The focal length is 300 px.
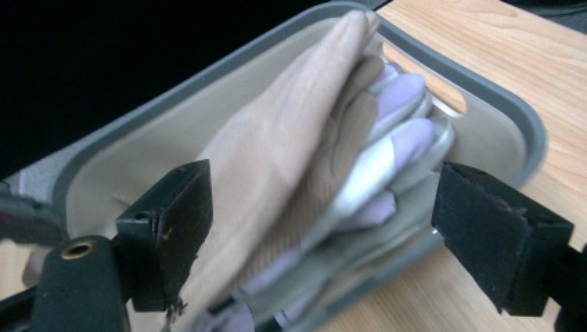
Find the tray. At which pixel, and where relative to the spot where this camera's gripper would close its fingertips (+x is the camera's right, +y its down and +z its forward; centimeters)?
[508,116], offset (10.3, -3.2, 4.3)

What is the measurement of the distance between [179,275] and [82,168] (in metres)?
0.211

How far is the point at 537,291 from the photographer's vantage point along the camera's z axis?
0.220 ft

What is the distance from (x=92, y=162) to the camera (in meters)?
0.232

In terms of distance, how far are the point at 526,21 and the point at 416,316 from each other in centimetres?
30.2

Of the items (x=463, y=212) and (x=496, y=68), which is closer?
(x=463, y=212)

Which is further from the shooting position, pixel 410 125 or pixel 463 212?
pixel 410 125

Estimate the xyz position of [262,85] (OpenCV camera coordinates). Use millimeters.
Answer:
(-26, -70, 260)

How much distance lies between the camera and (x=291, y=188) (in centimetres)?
14.7

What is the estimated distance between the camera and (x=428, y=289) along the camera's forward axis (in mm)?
198

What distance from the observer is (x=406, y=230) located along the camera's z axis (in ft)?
0.600

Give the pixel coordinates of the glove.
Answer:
(277, 145)

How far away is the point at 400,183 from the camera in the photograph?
18.3 centimetres

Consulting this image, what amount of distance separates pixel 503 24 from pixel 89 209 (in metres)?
0.413

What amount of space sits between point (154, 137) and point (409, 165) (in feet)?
0.641

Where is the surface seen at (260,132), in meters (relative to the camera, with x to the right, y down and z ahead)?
(-0.018, -0.019, 0.171)

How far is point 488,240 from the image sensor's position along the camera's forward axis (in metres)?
0.075

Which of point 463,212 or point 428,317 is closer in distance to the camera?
point 463,212

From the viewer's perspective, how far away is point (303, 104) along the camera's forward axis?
16.4 cm
